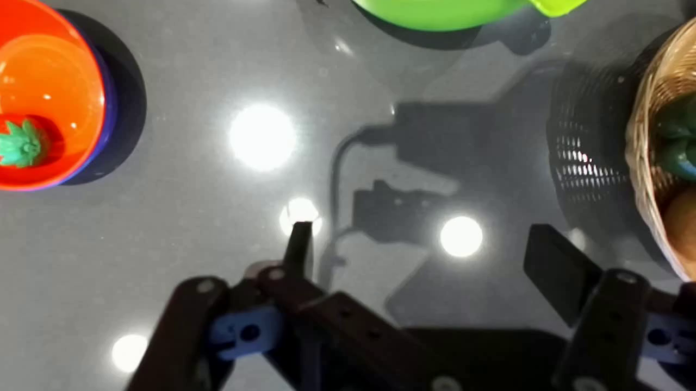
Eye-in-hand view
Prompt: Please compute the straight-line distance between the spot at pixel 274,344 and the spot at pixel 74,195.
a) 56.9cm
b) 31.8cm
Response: b) 31.8cm

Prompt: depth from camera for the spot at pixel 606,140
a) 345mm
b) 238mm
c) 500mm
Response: a) 345mm

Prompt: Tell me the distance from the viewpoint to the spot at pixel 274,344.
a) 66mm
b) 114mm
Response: b) 114mm

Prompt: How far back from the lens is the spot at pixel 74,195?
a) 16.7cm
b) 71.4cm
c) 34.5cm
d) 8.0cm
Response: c) 34.5cm

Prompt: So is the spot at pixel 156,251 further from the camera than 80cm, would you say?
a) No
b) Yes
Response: a) No

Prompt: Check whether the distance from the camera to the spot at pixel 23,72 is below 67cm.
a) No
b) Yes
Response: b) Yes

